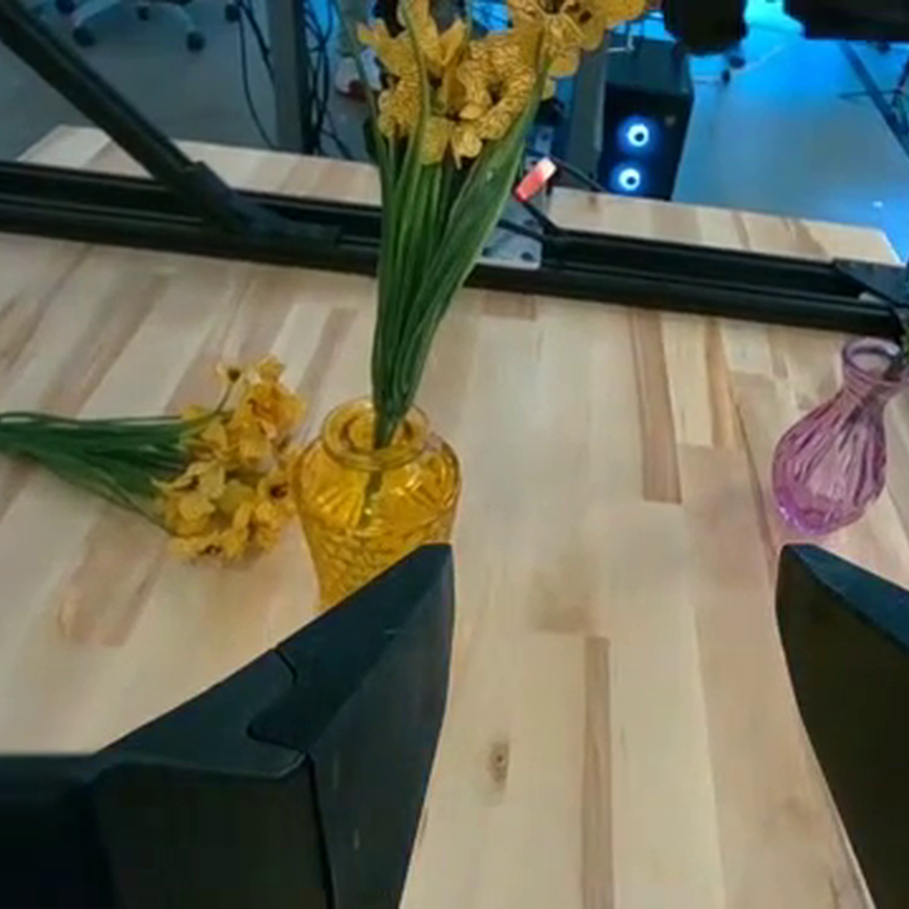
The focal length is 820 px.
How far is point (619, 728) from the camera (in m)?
0.363
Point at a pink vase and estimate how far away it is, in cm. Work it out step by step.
Pixel: (829, 465)
Edges: (811, 413), (885, 465)
Size in the image = √((885 - 811)² + (465 - 413)²) = 90 px
Actual size ≈ 4.9 cm
Depth = focal length · actual size / size in the image = 820 · 4.9 / 90 = 44.6 cm
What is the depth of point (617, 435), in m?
0.511
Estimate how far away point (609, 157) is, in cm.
209.2
